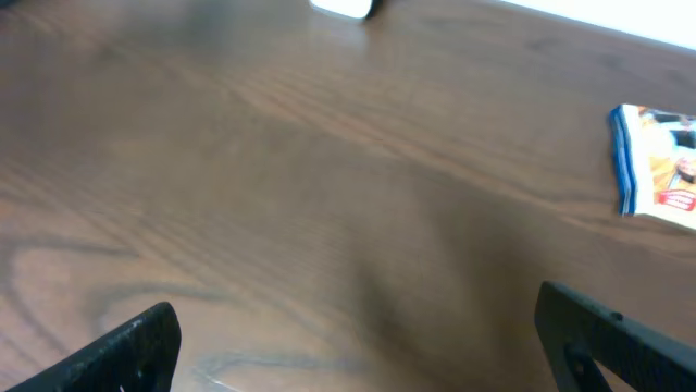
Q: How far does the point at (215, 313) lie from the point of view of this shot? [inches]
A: 9.9 inches
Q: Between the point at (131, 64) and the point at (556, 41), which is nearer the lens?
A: The point at (131, 64)
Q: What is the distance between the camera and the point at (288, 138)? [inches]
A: 13.5 inches
